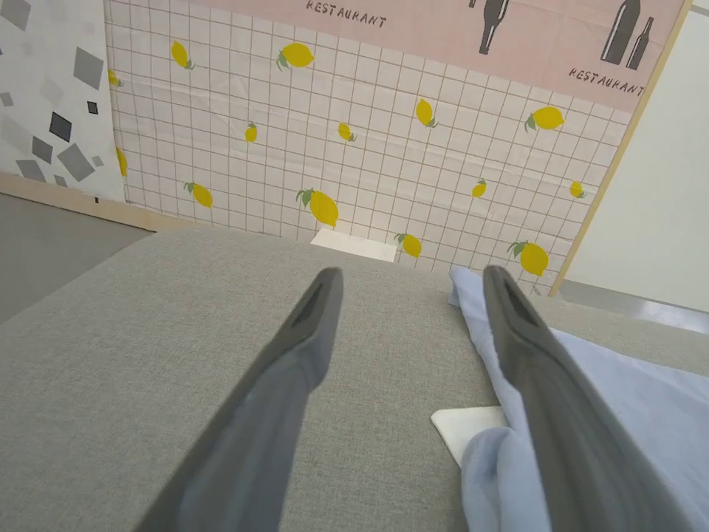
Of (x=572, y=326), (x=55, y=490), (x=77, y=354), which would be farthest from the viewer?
(x=572, y=326)

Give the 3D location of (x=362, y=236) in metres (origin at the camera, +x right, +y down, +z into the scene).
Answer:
(0.025, -0.083, 1.017)

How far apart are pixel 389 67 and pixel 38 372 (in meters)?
0.80

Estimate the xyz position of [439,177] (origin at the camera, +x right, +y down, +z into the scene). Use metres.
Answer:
(0.216, -0.225, 0.890)

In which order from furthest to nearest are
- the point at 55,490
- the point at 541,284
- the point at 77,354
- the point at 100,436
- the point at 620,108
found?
the point at 541,284 > the point at 620,108 > the point at 77,354 > the point at 100,436 > the point at 55,490

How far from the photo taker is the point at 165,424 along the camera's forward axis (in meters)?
0.25

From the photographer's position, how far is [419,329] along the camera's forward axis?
35.4 cm

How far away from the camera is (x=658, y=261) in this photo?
1.05m

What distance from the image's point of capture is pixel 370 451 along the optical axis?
24.5cm

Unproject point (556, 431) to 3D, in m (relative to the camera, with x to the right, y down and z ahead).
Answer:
(0.035, 0.029, 0.059)

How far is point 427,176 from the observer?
89.5 cm

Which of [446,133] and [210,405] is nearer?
[210,405]

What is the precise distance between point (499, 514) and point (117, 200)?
1.27 metres

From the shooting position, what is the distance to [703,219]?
0.96m

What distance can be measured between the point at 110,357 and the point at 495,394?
0.31 metres

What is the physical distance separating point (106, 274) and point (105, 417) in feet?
0.64

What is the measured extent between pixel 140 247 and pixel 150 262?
0.04 meters

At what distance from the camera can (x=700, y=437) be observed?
0.27 meters

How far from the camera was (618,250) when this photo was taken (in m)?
1.06

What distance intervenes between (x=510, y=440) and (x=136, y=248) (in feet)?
1.45

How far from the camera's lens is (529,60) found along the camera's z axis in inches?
28.60

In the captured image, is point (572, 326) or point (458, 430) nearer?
point (458, 430)

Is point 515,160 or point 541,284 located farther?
point 541,284
